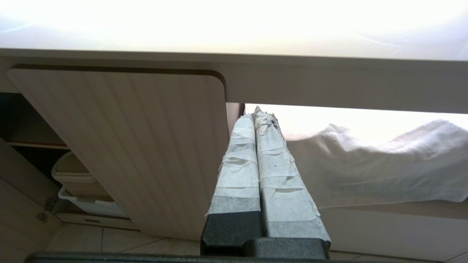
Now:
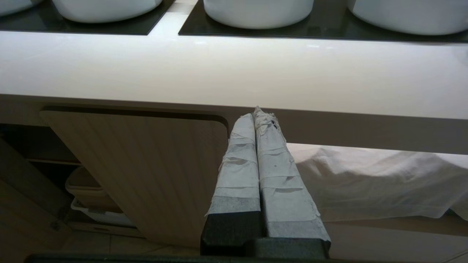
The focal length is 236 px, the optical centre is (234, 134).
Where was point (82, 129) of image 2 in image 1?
[56, 92]
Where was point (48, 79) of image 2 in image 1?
[12, 31]
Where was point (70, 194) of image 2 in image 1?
[58, 182]
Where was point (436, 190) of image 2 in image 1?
[459, 170]
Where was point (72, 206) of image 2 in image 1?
[60, 195]
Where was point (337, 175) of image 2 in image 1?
[348, 152]
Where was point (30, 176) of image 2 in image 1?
[13, 162]
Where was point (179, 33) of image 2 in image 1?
out of view
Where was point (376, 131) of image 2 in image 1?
[403, 84]
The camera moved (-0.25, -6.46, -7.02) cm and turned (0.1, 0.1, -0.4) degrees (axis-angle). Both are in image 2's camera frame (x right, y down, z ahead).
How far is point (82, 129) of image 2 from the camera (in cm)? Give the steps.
In image 1: (56, 92)
Lens distortion: small
Corrected for the turn = (56, 92) rotated by (-0.1, -0.1, 0.4) degrees = (56, 91)
Shift in y = 91 - 129 = -38 px
Pixels from centre = 91 - 134 = -43 px
Depth = (focal length * move down - pixels from centre * move ahead) / shift = (236 * (-6.46) - (-43) * (-7.02)) / (-38) = (-1524.56 - 301.86) / (-38) = -1826.42 / (-38) = 48.1 cm
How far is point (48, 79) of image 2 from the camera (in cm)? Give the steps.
In image 1: (12, 31)
Lens distortion: small
Corrected for the turn = (12, 31) rotated by (-0.1, -0.1, 0.4) degrees = (12, 30)
Shift in y = 30 - 79 = -49 px
Pixels from centre = 30 - 134 = -104 px
Depth = (focal length * move down - pixels from centre * move ahead) / shift = (236 * (-6.46) - (-104) * (-7.02)) / (-49) = (-1524.56 - 730.08) / (-49) = -2254.64 / (-49) = 46.0 cm
